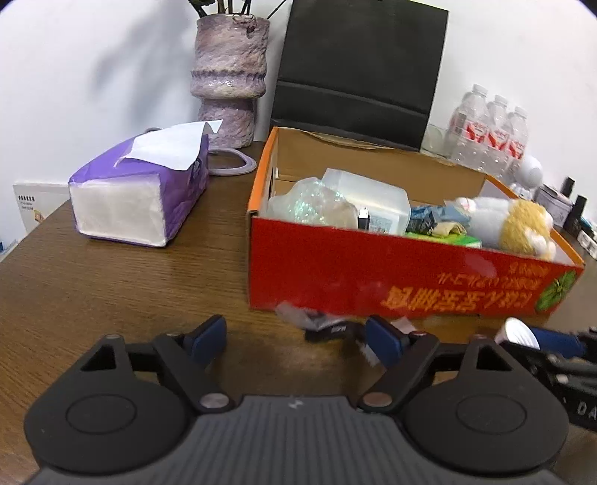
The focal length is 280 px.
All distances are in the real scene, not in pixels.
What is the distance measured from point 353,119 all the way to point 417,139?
0.115 metres

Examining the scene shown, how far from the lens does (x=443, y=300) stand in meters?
0.177

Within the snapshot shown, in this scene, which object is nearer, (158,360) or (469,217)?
(158,360)

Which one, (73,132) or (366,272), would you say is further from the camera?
(73,132)

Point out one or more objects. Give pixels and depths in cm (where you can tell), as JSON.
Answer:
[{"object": "clear wrapper", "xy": [289, 312]}, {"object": "red cardboard box", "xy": [373, 272], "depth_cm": 15.8}, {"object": "stone vase", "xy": [231, 75], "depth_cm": 36.7}, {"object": "white bottle cap", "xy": [517, 330], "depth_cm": 14.4}, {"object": "purple tissue pack", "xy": [142, 198], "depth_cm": 18.8}, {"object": "black paper bag", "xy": [358, 63], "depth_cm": 35.9}]

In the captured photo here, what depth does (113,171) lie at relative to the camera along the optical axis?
0.590 feet

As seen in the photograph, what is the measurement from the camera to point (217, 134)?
43.6 cm

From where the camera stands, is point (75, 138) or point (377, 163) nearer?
point (377, 163)

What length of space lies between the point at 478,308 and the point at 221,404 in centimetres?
20.8

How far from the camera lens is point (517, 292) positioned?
0.581ft

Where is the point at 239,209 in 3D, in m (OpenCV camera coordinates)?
(-0.061, -0.044, 0.289)

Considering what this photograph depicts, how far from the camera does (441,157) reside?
0.471 m

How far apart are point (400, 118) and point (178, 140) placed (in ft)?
1.144

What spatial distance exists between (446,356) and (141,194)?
216 millimetres

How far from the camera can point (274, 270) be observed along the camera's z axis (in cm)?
15.8

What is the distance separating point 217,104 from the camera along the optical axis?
40.8cm

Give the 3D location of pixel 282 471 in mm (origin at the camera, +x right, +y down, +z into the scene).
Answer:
(-3, 39, 38)

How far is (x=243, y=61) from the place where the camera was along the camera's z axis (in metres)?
0.359
